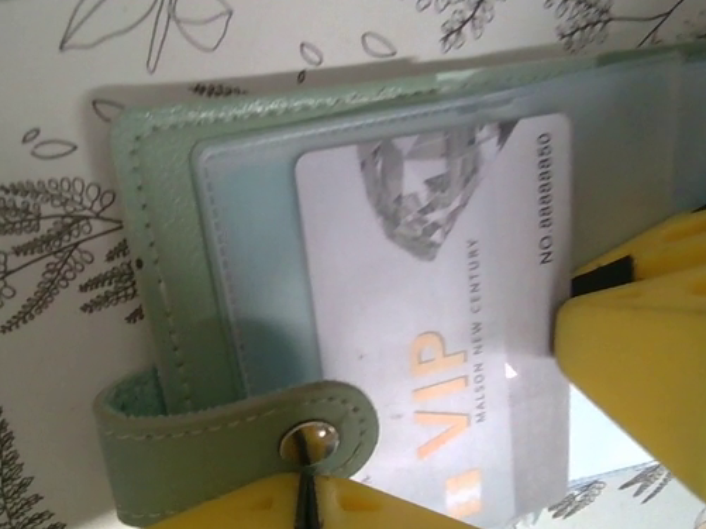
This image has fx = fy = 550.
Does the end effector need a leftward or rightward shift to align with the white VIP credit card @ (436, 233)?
Hmm, right.
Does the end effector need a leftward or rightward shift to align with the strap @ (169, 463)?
Hmm, left.
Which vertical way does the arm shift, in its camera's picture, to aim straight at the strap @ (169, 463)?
Move the hand up.
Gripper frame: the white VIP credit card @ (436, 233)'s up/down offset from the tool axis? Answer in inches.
Approximately 1.5 inches up.
